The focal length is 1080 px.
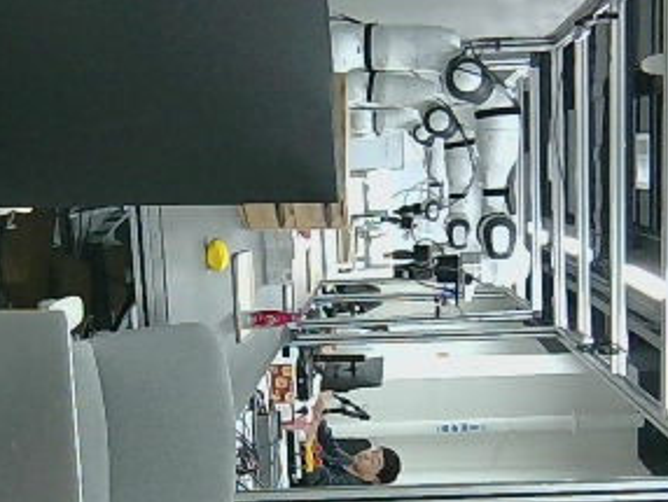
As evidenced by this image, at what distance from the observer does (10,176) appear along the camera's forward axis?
2.478 feet

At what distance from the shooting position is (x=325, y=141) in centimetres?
71.6

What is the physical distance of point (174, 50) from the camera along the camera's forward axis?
2.249 feet

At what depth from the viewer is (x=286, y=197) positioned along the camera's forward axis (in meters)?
0.758
